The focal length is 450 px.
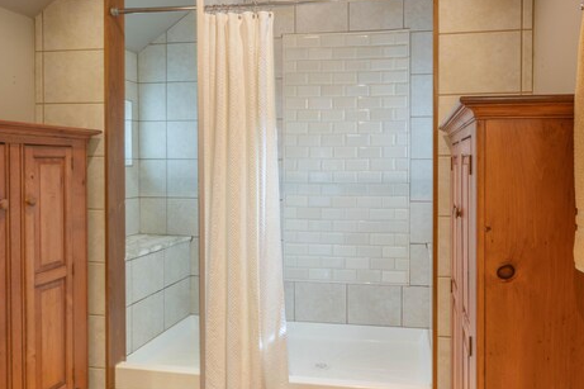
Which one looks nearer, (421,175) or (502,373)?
(502,373)

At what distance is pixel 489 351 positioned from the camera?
1.16m

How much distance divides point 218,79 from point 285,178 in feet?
3.42

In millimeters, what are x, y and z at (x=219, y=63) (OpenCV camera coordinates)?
(-354, -648, 2248)

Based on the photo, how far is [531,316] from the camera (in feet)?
3.73

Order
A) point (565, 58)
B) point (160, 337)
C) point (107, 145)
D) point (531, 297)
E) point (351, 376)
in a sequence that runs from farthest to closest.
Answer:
point (351, 376) → point (160, 337) → point (107, 145) → point (565, 58) → point (531, 297)

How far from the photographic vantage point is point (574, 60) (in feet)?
4.63

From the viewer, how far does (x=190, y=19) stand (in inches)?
73.7

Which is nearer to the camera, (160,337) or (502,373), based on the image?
(502,373)

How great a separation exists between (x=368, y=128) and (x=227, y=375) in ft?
5.51

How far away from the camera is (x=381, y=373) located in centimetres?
271

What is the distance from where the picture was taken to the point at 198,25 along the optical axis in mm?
1774

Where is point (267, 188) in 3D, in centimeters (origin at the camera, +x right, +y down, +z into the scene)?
(-12, -3, 227)

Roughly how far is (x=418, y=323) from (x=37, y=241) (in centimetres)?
233

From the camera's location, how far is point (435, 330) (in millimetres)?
2090

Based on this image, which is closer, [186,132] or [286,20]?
[186,132]

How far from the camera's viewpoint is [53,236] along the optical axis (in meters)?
1.55

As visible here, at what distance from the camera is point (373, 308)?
3.05 m

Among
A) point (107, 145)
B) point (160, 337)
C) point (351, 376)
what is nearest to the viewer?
point (107, 145)

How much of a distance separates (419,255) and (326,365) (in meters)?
0.92

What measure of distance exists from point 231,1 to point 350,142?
1226mm

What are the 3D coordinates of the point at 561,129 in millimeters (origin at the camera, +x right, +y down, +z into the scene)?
(684, -163, 1086)

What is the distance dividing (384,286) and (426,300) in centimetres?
29
